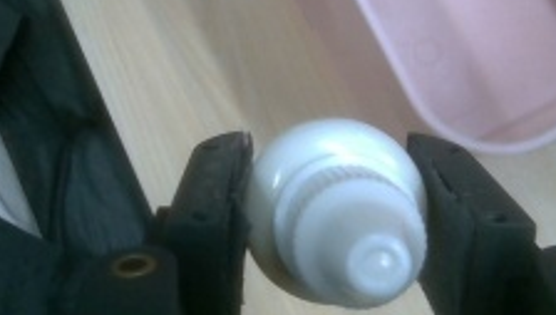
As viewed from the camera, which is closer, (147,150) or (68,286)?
(147,150)

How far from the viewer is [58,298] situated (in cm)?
35.4

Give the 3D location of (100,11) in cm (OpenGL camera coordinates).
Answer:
(-9.5, 7.8, -28.4)

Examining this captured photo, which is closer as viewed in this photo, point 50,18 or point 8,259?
point 8,259

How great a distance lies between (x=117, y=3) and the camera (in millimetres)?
284

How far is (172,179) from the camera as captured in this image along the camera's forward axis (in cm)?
27.4

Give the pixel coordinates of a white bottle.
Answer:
[341, 212]

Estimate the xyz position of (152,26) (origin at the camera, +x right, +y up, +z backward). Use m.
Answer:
(-0.066, 0.069, -0.282)

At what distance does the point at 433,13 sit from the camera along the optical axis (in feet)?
0.91

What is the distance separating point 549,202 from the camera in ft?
0.87

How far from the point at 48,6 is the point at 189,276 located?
1.221 feet

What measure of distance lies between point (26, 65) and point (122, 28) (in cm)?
15.3

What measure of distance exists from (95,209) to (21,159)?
0.205ft

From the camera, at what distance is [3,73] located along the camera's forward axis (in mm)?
387

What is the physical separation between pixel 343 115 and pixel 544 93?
0.332ft

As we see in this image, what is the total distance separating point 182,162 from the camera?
275 mm

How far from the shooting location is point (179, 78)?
279mm

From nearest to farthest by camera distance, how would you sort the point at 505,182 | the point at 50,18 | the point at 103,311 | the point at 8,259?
the point at 103,311
the point at 505,182
the point at 8,259
the point at 50,18
